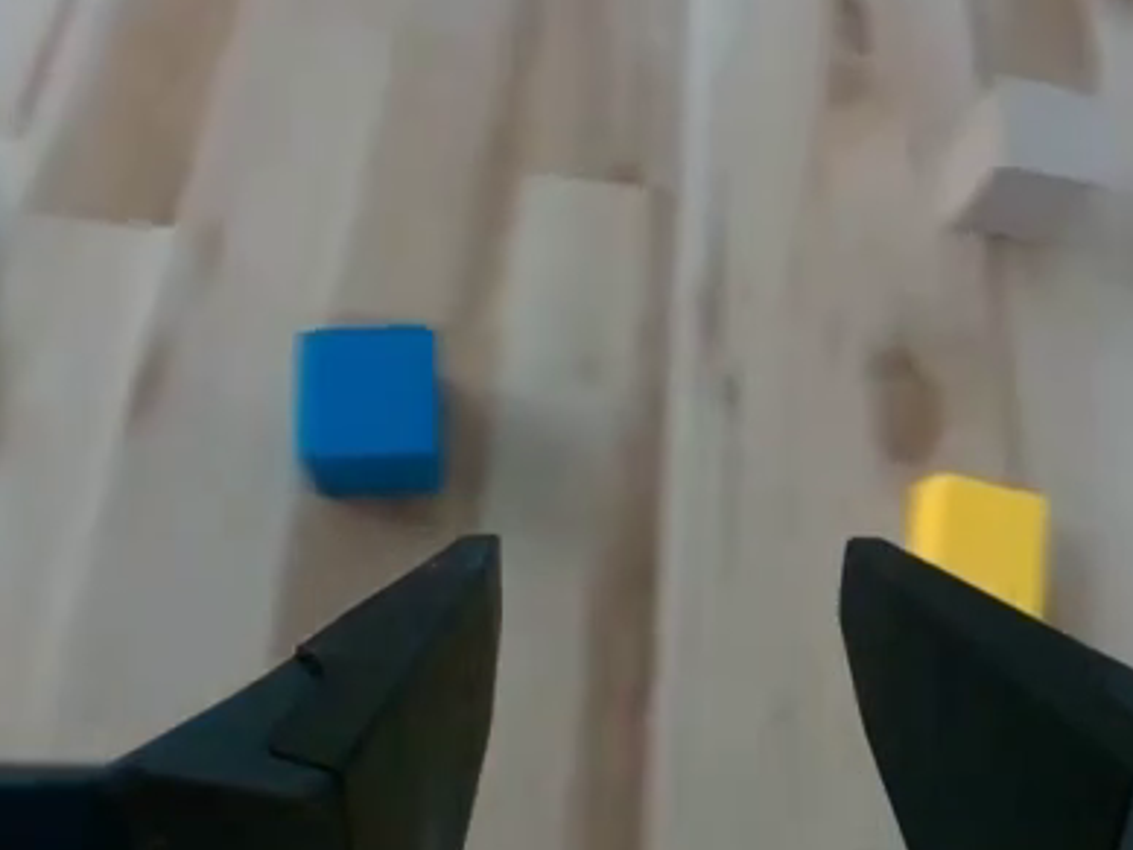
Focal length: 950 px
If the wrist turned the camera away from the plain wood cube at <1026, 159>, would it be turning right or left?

left

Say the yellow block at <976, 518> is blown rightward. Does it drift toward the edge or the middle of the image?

the edge

